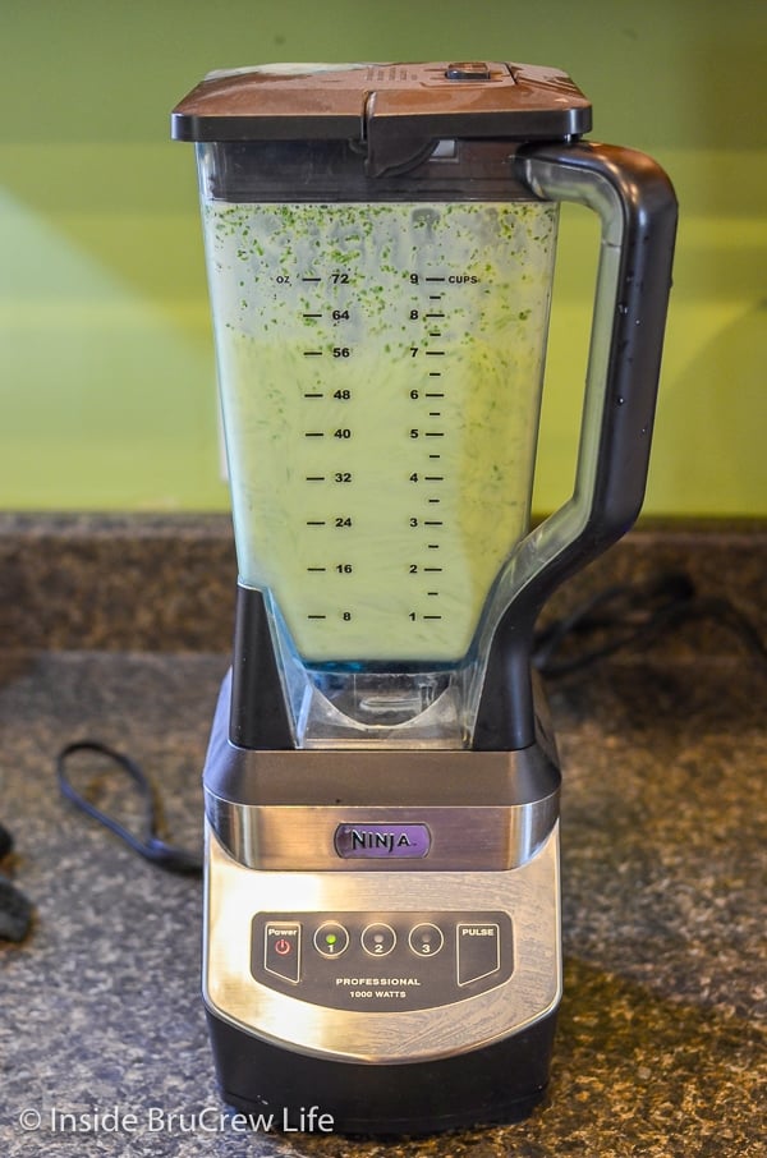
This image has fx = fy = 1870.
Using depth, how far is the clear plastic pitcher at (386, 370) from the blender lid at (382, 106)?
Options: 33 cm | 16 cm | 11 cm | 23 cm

11 cm

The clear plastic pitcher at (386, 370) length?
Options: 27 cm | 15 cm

27 cm

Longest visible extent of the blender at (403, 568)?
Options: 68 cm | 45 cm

45 cm

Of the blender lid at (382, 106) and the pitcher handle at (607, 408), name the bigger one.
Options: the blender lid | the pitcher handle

the pitcher handle

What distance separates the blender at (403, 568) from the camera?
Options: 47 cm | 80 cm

80 cm

